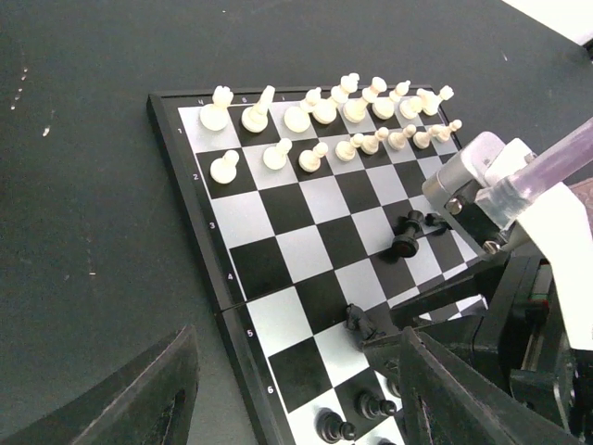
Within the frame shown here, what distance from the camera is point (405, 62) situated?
1.283 feet

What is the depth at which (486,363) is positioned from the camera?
0.132 meters

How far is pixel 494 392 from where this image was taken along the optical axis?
61 millimetres

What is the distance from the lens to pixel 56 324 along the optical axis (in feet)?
0.571

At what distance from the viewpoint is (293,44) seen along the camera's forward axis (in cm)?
32.0

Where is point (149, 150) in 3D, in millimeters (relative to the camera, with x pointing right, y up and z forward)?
(-93, 47, 226)

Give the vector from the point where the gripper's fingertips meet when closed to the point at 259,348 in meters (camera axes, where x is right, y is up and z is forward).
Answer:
(-0.021, -0.034, 0.104)

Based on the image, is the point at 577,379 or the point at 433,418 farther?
the point at 577,379

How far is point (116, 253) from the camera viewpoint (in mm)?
197

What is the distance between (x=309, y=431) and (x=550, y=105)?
1.893 feet

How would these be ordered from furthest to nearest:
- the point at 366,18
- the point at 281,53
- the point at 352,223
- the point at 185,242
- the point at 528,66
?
the point at 528,66 → the point at 366,18 → the point at 281,53 → the point at 352,223 → the point at 185,242

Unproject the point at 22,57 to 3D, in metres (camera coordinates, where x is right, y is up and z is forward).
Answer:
(-0.162, 0.099, 0.211)

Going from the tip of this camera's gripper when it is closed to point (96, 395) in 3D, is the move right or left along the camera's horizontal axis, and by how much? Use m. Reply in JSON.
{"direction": "left", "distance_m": 0.034}

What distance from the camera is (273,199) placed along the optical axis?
0.772ft

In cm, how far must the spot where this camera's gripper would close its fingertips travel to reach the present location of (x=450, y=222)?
7.5

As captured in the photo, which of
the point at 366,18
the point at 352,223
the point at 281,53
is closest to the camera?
the point at 352,223

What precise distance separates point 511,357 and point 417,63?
0.355 meters

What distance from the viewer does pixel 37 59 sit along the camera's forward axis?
0.703ft

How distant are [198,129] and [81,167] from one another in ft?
0.232

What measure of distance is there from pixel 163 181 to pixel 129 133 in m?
0.037

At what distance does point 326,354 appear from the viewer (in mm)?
215

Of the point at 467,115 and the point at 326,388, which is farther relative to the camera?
the point at 467,115

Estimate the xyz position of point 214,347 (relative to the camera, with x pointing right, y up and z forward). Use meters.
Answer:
(-0.046, -0.068, 0.201)

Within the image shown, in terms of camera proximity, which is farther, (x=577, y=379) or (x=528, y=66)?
(x=528, y=66)

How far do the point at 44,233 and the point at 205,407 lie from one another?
0.404 ft

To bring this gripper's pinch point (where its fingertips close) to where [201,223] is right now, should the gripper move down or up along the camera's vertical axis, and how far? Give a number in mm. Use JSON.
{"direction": "up", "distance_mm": 34}

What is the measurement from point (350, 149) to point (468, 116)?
0.222 meters
